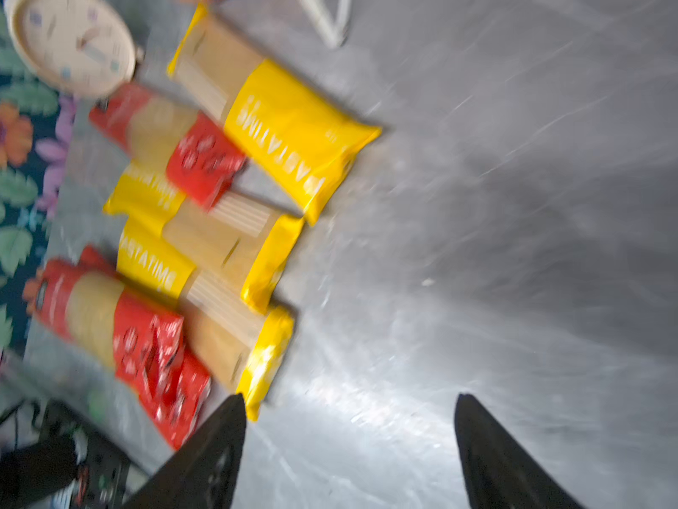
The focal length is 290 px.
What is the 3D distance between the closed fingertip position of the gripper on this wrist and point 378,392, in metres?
0.14

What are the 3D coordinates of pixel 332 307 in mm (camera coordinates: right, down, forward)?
(-4, 43, 248)

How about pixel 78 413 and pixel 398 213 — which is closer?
pixel 398 213

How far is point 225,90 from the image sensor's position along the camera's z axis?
30.1 cm

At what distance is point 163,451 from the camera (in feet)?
0.26

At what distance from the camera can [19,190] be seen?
1.762 ft

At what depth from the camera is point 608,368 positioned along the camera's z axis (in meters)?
0.16

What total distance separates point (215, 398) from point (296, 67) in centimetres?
33.0

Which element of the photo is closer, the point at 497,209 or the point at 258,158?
the point at 497,209

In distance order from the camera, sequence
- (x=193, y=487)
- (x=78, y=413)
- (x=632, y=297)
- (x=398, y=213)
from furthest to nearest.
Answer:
(x=78, y=413), (x=398, y=213), (x=632, y=297), (x=193, y=487)

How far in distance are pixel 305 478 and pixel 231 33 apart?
42.5cm

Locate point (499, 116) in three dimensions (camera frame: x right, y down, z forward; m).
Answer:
(0.117, -0.094, 0.201)

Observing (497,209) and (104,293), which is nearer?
(497,209)

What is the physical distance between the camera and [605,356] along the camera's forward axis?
16.3 cm

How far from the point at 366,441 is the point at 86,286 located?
0.34 meters

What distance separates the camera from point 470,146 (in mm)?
208

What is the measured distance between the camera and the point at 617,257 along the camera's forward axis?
0.16 metres

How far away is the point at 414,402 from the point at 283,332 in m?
0.12

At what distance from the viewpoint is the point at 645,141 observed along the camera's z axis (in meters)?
0.16

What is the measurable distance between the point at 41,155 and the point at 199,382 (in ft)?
1.93

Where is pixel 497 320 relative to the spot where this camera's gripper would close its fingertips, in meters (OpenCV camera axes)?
(0.105, -0.006, 0.094)

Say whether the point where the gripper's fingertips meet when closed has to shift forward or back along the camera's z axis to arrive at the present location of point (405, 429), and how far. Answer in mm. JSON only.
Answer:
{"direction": "forward", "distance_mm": 114}

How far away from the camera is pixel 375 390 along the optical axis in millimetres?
223

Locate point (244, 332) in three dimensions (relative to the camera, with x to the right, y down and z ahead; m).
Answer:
(-0.083, 0.065, 0.259)

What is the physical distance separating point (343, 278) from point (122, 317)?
23.0cm

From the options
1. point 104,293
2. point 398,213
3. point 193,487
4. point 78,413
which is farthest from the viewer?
point 78,413

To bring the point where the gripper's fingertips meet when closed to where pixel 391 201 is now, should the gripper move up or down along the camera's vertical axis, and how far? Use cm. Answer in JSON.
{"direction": "up", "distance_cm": 8.9}
